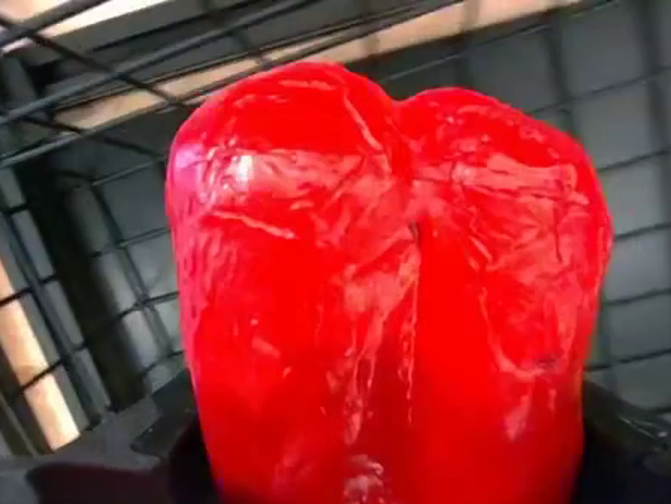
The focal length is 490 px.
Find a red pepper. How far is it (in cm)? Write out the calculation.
Pixel: (390, 226)
Opposite edges: (181, 300), (597, 300)
Apparent span = 597 - 181 = 416 px
Physical span ≈ 5.5 cm
Depth = focal length · physical span / apparent span = 490 · 5.5 / 416 = 6.5 cm
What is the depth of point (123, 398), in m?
0.214
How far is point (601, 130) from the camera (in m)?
0.165
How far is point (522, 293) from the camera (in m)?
0.061
